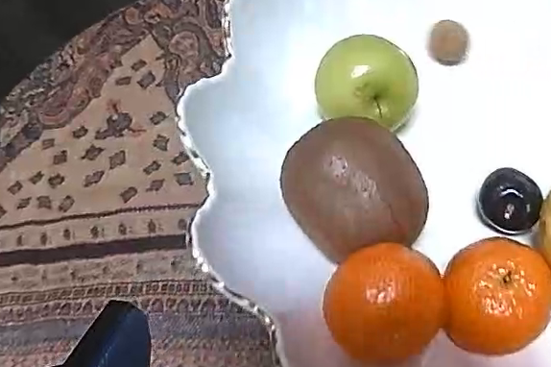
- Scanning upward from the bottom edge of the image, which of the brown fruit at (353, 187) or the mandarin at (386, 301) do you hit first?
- The mandarin.
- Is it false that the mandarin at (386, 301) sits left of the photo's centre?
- Yes.
